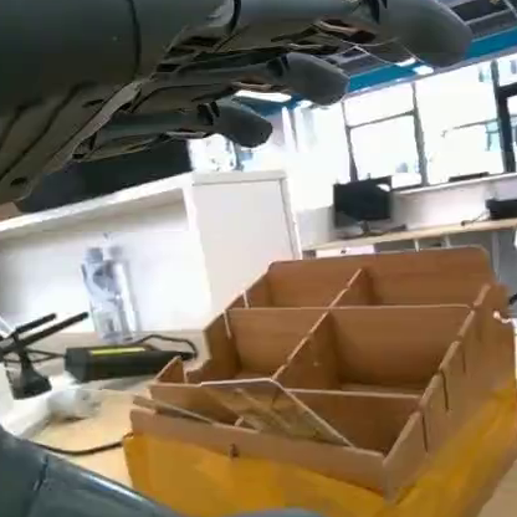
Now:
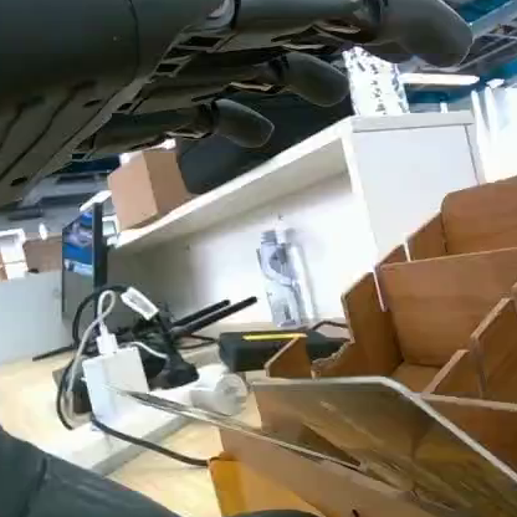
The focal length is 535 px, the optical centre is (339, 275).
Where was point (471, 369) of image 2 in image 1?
[288, 374]
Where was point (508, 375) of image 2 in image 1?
[305, 377]
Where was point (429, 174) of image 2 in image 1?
[251, 218]
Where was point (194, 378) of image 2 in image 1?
[47, 388]
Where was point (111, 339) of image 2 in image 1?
out of view
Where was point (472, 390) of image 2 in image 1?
[287, 386]
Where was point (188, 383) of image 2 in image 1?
[42, 393]
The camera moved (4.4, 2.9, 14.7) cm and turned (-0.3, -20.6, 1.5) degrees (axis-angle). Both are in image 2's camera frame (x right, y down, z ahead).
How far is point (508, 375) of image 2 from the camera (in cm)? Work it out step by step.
Match in image 1: (305, 377)
Lens distortion: small
Corrected for the turn = (305, 377) rotated by (0.3, 20.6, -1.5) degrees = (505, 377)
Disparity in x = 505 - 508 = -3 px, too small to triangulate
Estimated depth ≈ 16.4 cm
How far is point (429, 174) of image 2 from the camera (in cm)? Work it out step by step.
Match in image 1: (251, 218)
Lens distortion: small
Corrected for the turn = (251, 218) rotated by (0.3, 20.6, -1.5) degrees = (444, 215)
Disparity in y = 215 - 174 = 41 px
Pixels from centre = 215 - 275 = -60 px
Depth = (focal length * move down - pixels from centre * move ahead) / disparity = (535 * 2.9 - (-60) * 14.7) / 41 = (1551.5 - (-882)) / 41 = 2433.5 / 41 = 59.4 cm
